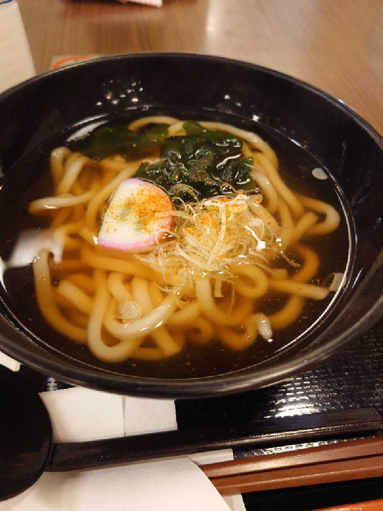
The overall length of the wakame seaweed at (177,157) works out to 3.6 inches.
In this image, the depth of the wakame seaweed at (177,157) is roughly 11.3 inches.
